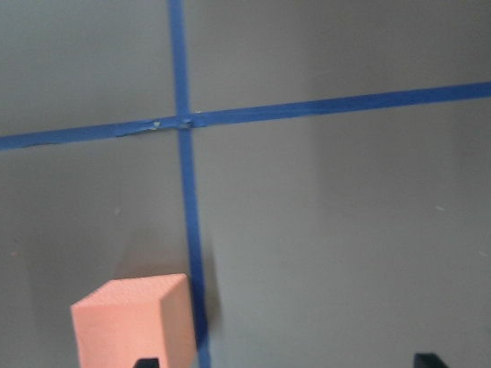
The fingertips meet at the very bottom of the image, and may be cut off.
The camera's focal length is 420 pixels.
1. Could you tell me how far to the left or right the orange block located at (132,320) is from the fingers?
The TCP must translate sideways to align with the orange block located at (132,320), by 3.4 inches to the left.
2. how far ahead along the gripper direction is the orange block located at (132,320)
The forward offset of the orange block located at (132,320) from the gripper's fingertips along the approach axis is 3.6 inches.
